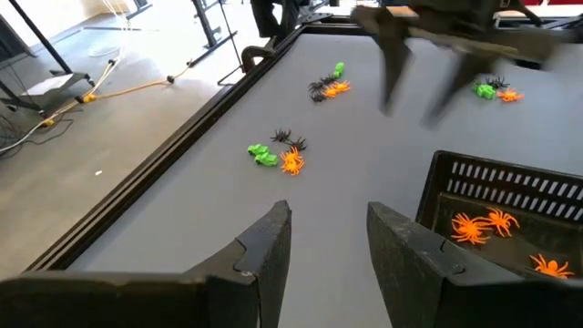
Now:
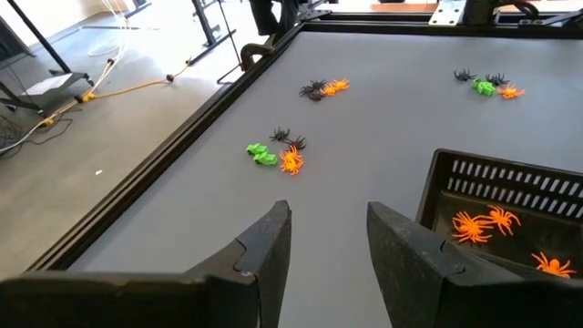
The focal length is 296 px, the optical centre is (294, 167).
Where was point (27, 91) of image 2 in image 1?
[28, 91]
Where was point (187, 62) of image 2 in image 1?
[187, 63]
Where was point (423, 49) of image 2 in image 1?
[423, 52]
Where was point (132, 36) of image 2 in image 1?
[133, 38]
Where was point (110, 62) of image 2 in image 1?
[111, 63]
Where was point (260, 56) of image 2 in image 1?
[260, 59]
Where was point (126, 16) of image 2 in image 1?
[127, 17]
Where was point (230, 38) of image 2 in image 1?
[230, 40]
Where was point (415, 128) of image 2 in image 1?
[415, 131]
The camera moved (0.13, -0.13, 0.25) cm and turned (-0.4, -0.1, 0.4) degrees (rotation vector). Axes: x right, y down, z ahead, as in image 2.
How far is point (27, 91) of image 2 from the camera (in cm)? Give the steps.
In image 1: (28, 91)
Lens distortion: small
Corrected for the turn = (28, 91) rotated by (0.4, 0.1, -0.4) degrees = (28, 91)
Shift in x = 28 - 27 = 1 px, too small to triangulate
Depth ≈ 276.2 cm
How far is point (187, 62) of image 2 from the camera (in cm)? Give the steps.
In image 1: (187, 63)
Lens distortion: small
Corrected for the turn = (187, 63) rotated by (0.4, 0.1, -0.4) degrees = (187, 61)
Shift in y = 61 - 62 = -1 px, too small to triangulate
Depth ≈ 281.2 cm
